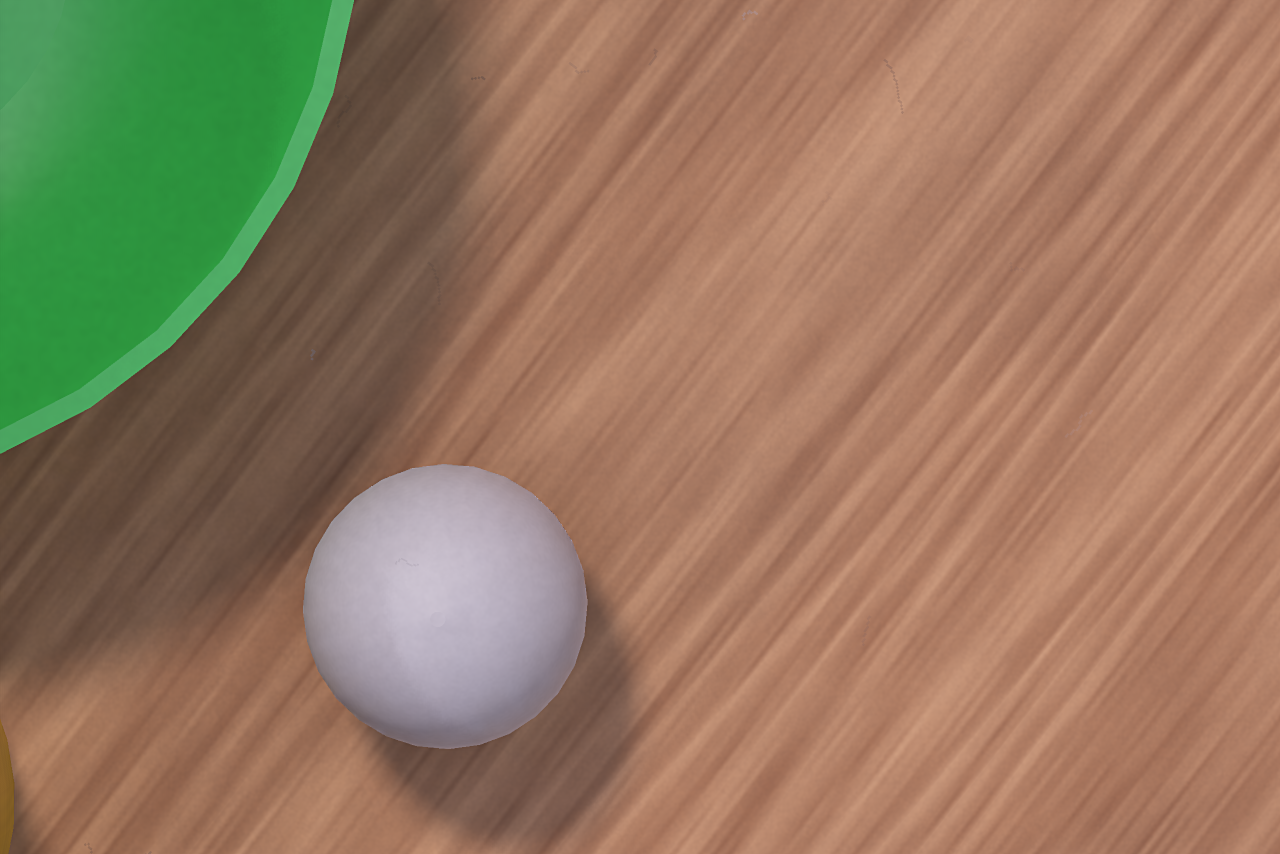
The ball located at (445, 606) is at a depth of 49.7cm.
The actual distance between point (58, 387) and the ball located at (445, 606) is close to 6.4cm.
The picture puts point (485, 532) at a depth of 50.2cm.
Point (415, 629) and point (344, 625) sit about 1.2cm from each other.
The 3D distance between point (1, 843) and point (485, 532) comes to 9.6cm.
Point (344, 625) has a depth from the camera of 50.3cm.
